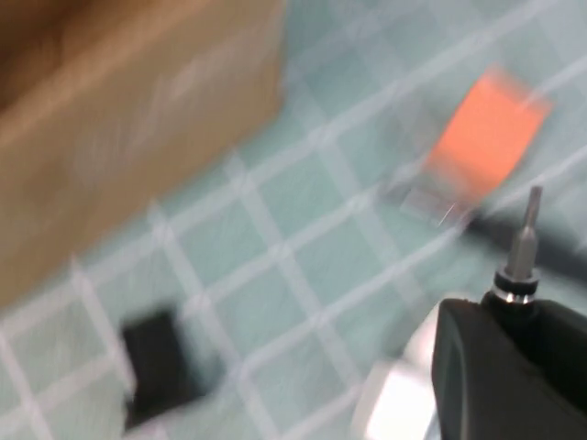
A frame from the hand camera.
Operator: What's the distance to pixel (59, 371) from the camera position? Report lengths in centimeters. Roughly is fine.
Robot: 28
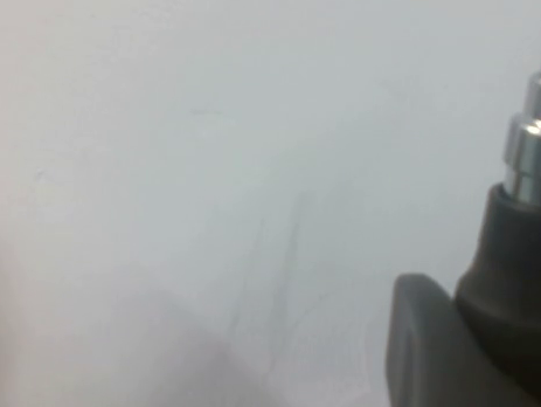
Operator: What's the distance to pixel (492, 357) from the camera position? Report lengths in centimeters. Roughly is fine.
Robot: 9
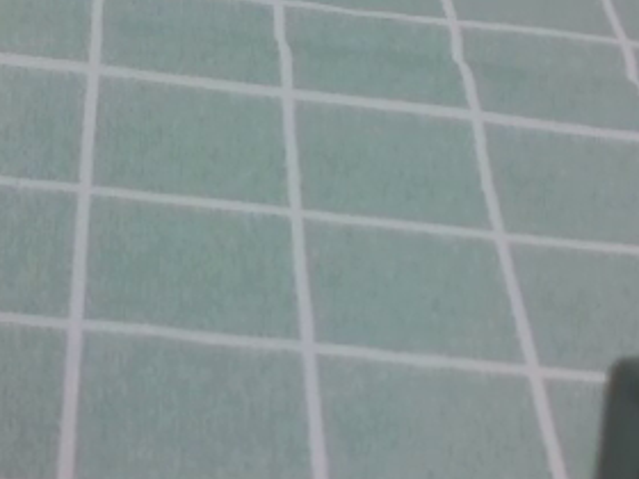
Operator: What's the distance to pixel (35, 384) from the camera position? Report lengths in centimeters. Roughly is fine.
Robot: 25
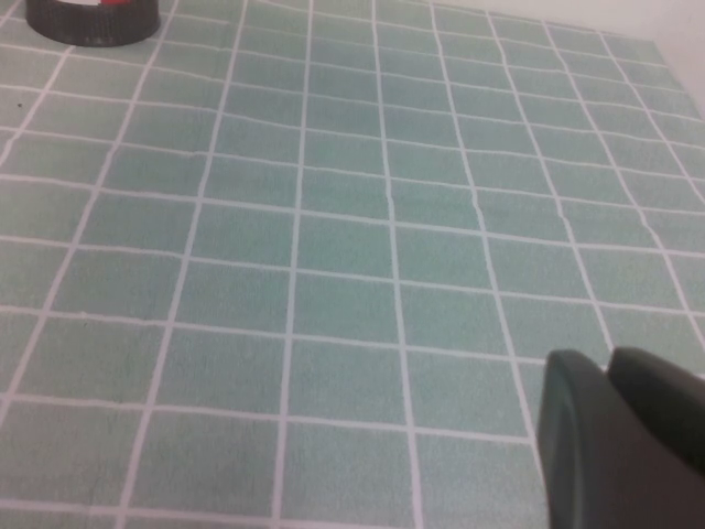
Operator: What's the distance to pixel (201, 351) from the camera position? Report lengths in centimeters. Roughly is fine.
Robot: 25
